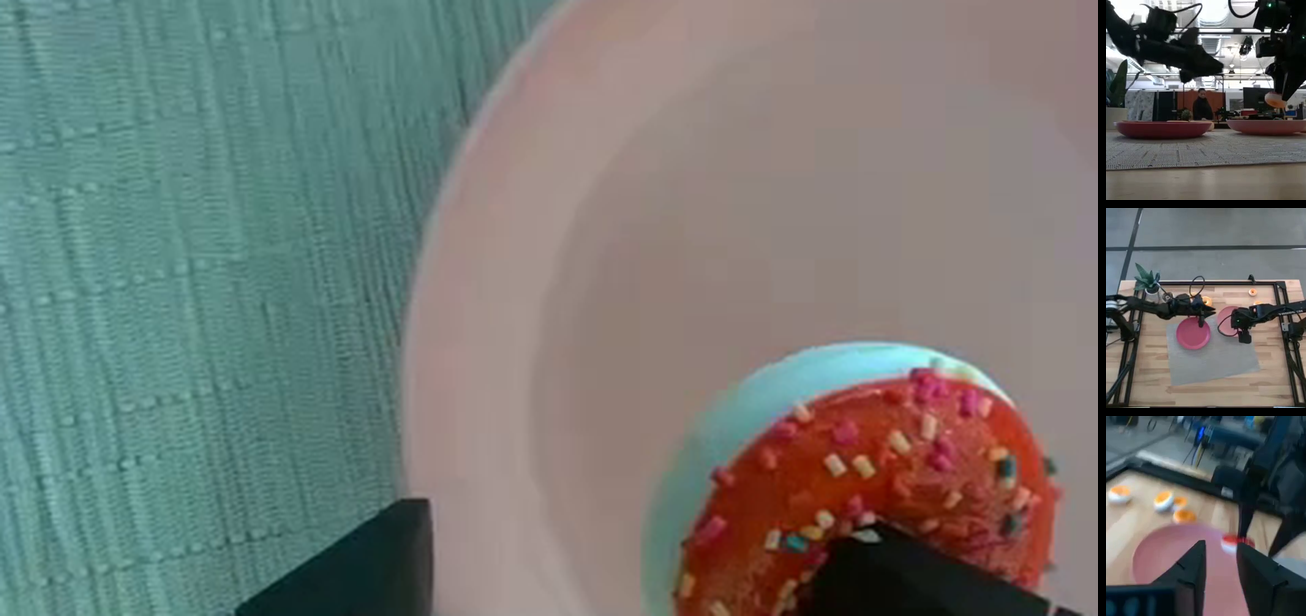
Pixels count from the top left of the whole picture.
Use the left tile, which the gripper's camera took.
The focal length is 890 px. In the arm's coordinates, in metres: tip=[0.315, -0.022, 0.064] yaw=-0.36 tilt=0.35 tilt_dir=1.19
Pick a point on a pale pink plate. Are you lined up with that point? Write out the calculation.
Pale pink plate: at (582, 265)
Going straight down, the gripper lands at: (633, 547)
Error right in the image ~ -0.004 m
Error up in the image ~ 0.042 m
Image right, in the arm's axes = (cos(yaw), sin(yaw)) = (cos(-0.36), sin(-0.36)) = (0.936, -0.352)
Image up, in the arm's axes = (-sin(yaw), cos(yaw)) = (0.352, 0.936)
Move = error right * image right + error up * image up = -0.004 * (0.936, -0.352) + 0.042 * (0.352, 0.936) = (0.011, 0.041) m
Target = tip + move = (0.315, -0.022) + (0.011, 0.041) = (0.326, 0.019) m
Length of the move = sqrt(0.011**2 + 0.041**2) = 0.042 m
Lined up (within 0.02 m)? 0.042 >= 0.02, so no
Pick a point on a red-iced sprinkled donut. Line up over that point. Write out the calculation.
Red-iced sprinkled donut: at (802, 489)
Going straight down, the gripper lands at: (633, 547)
Error right in the image ~ 0.016 m
Error up in the image ~ 0.009 m
Image right, in the arm's axes = (cos(yaw), sin(yaw)) = (cos(-0.36), sin(-0.36)) = (0.936, -0.352)
Image up, in the arm's axes = (-sin(yaw), cos(yaw)) = (0.352, 0.936)
Move = error right * image right + error up * image up = 0.016 * (0.936, -0.352) + 0.009 * (0.352, 0.936) = (0.018, 0.003) m
Target = tip + move = (0.315, -0.022) + (0.018, 0.003) = (0.333, -0.019) m
Length of the move = sqrt(0.018**2 + 0.003**2) = 0.018 m
Lined up to begin with (within 0.02 m)? 0.018 < 0.02, so yes
